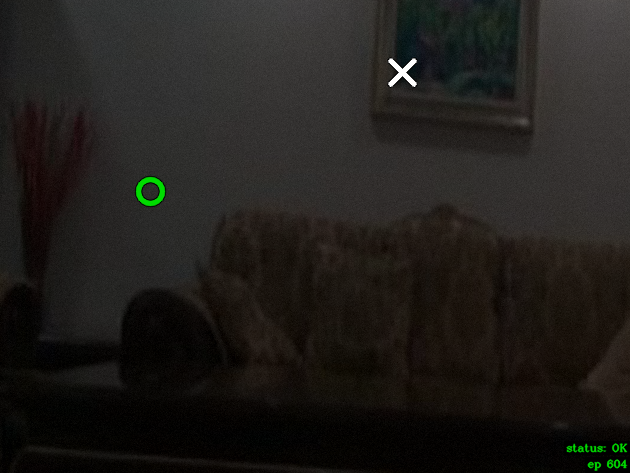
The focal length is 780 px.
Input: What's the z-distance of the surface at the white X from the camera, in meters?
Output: The surface at the white X has a depth from the camera of 3.71 meters.
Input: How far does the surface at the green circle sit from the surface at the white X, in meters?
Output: The real-world distance between the surface at the white X and the surface at the green circle is approximately 1.26 meters.
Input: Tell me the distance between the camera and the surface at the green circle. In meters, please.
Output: The camera is separated from the surface at the green circle by 3.84 meters.
